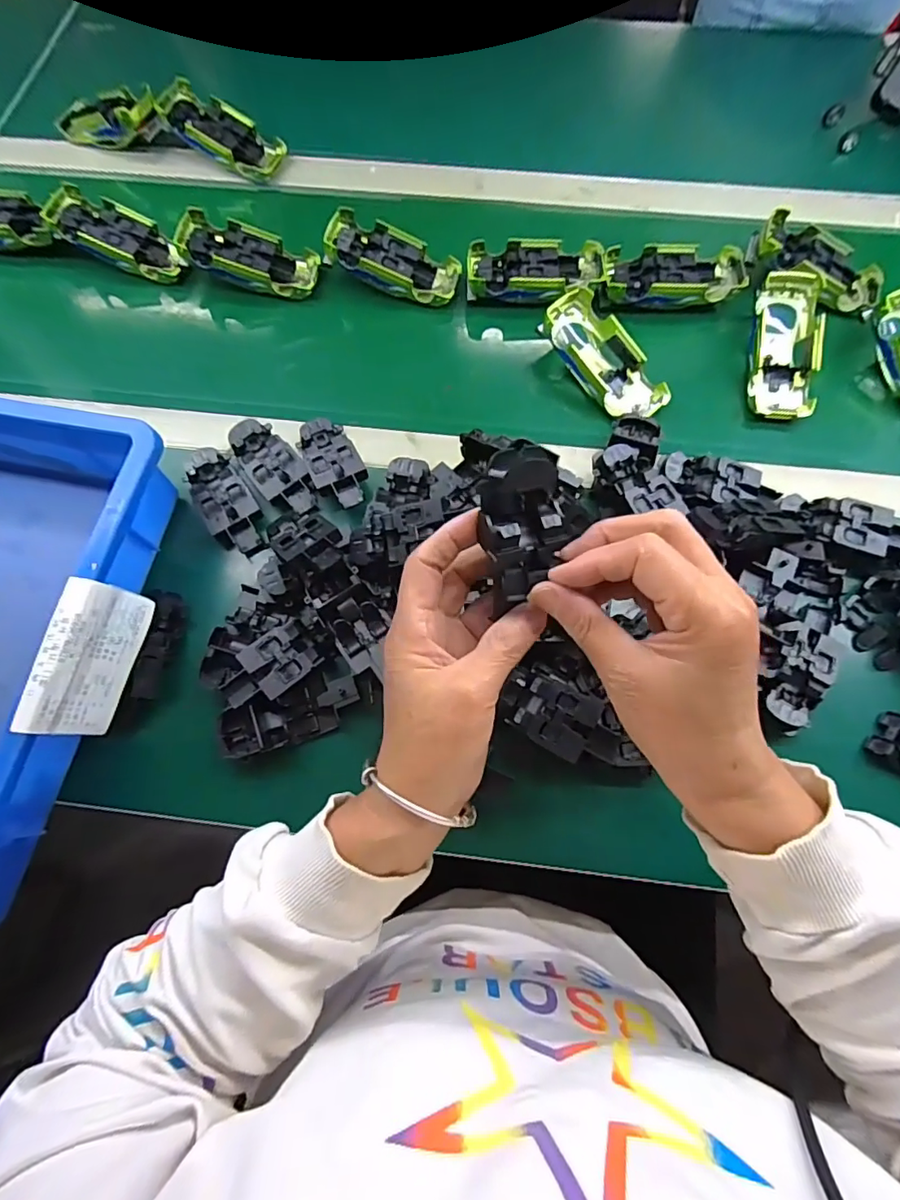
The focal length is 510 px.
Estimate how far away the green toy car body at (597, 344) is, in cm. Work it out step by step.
Opposite edges: (558, 298), (652, 417)
True size ≈ 14.0 cm
Apparent size = sqrt((652 - 558)^2 + (417 - 298)^2) = 152 px
Distance = focal length * true size / apparent size = 510 * 14.0 / 152 = 47.0 cm
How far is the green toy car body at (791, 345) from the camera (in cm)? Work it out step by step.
Opposite edges: (795, 269), (779, 422)
True size ≈ 14.1 cm
Apparent size = sqrt((795 - 779)^2 + (422 - 269)^2) = 154 px
Distance = focal length * true size / apparent size = 510 * 14.1 / 154 = 46.7 cm
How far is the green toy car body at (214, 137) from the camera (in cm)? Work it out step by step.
Opposite edges: (158, 97), (281, 167)
True size ≈ 15.7 cm
Apparent size = sqrt((281 - 158)^2 + (167 - 97)^2) = 142 px
Distance = focal length * true size / apparent size = 510 * 15.7 / 142 = 56.4 cm
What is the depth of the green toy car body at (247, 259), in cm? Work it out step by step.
Opposite edges: (176, 227), (318, 283)
True size ≈ 15.3 cm
Apparent size = sqrt((318 - 176)^2 + (283 - 227)^2) = 153 px
Distance = focal length * true size / apparent size = 510 * 15.3 / 153 = 51.0 cm
